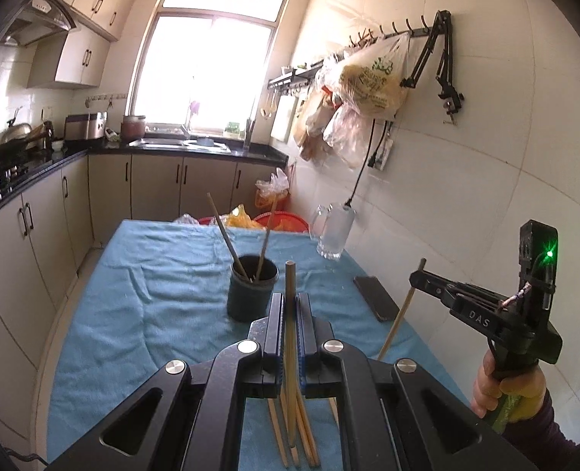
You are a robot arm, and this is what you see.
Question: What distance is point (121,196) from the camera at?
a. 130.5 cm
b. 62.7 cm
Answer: a.

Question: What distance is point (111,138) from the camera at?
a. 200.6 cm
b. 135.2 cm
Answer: b.

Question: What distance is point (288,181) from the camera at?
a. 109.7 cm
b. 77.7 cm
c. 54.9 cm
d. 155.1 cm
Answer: d.

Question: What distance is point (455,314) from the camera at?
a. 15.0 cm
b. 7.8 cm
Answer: a.

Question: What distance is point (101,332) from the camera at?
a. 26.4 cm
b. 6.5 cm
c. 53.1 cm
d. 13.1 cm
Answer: a.

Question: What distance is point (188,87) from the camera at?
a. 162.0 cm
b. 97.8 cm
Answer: a.

